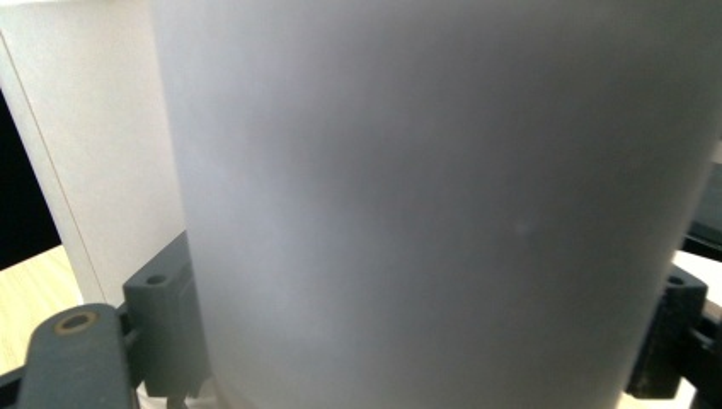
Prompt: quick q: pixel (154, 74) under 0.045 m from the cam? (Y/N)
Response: N.

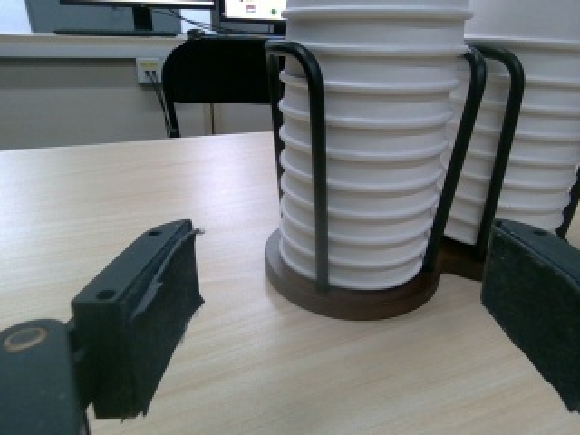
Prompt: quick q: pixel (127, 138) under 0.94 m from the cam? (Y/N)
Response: N.

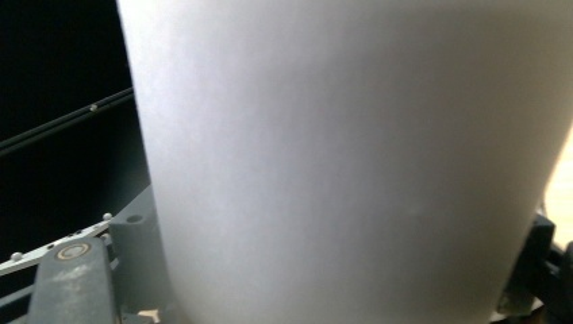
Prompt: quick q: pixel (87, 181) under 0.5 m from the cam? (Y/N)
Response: N.

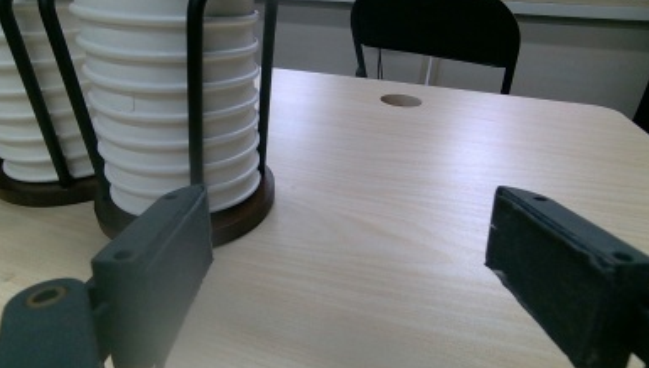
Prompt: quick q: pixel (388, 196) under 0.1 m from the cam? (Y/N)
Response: N.

